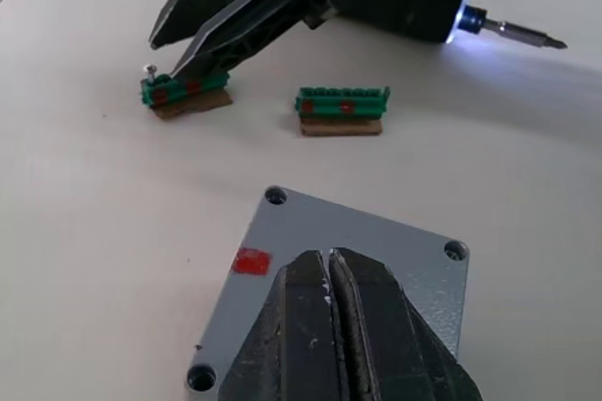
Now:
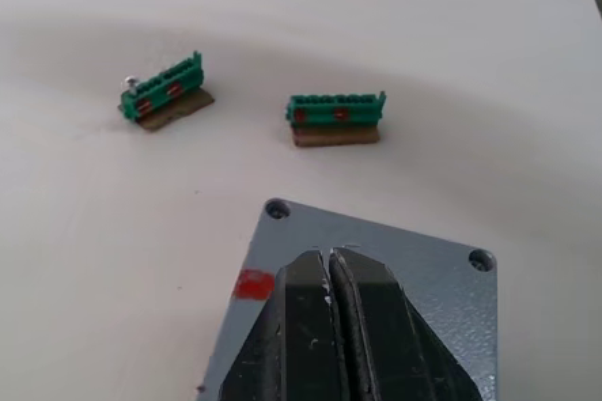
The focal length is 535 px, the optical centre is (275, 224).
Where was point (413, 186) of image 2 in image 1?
[409, 177]
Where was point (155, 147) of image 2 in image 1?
[170, 136]
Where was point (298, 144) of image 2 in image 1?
[304, 133]
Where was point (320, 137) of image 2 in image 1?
[325, 127]
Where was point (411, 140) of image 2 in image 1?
[410, 133]
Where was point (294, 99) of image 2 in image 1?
[303, 91]
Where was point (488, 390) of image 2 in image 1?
hidden
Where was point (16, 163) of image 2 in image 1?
[44, 145]
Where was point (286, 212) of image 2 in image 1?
[283, 199]
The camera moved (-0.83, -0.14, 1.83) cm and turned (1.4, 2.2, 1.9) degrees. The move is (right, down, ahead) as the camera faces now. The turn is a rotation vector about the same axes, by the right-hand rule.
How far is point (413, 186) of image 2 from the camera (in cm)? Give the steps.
In image 1: (409, 177)
Lens distortion: small
Without the rotation = (409, 177) rotated by (-1.4, -2.2, -1.9) degrees = (386, 186)
Parallax in x = 386 - 413 = -27 px
Pixels from centre = 386 - 275 = 111 px
Depth = (focal length · move right - pixels from centre · move ahead) / parallax = (535 · (-0.83) - 111 · 1.83) / (-27) = (-444.05 - 203.13) / (-27) = -647.18 / (-27) = 24.0 cm
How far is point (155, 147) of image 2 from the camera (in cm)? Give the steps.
In image 1: (170, 136)
Lens distortion: small
Without the rotation = (170, 136) rotated by (-1.4, -2.2, -1.9) degrees = (146, 153)
Parallax in x = 146 - 155 = -9 px, too small to triangulate
Estimated depth ≈ 24.1 cm
